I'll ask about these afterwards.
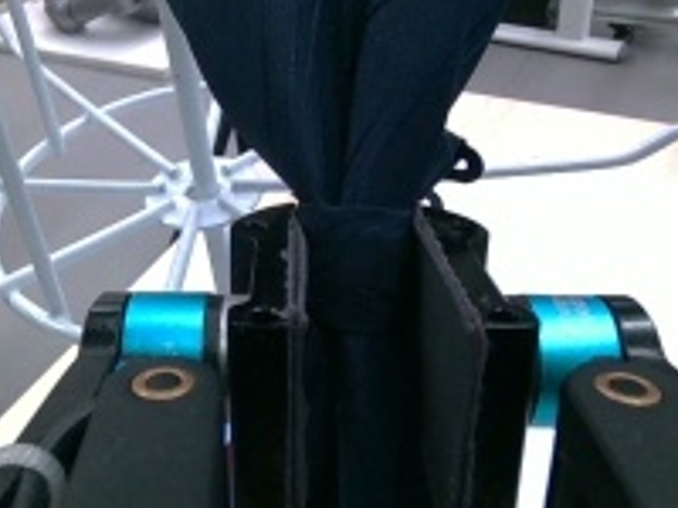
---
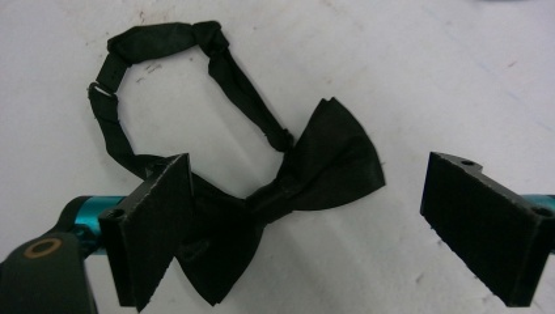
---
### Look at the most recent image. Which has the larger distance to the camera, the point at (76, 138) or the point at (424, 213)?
the point at (76, 138)

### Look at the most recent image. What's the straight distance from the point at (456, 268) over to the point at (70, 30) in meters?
0.23 m

